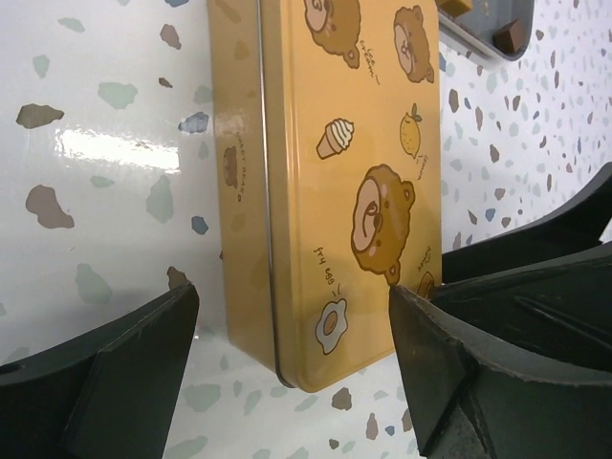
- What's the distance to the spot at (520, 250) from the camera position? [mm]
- 217 mm
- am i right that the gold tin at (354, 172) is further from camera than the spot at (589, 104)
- no
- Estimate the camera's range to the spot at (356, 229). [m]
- 0.164 m
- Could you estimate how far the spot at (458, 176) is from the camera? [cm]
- 31.5 cm
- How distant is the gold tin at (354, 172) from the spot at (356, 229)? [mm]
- 25 mm
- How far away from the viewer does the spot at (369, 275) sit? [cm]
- 17.1 cm
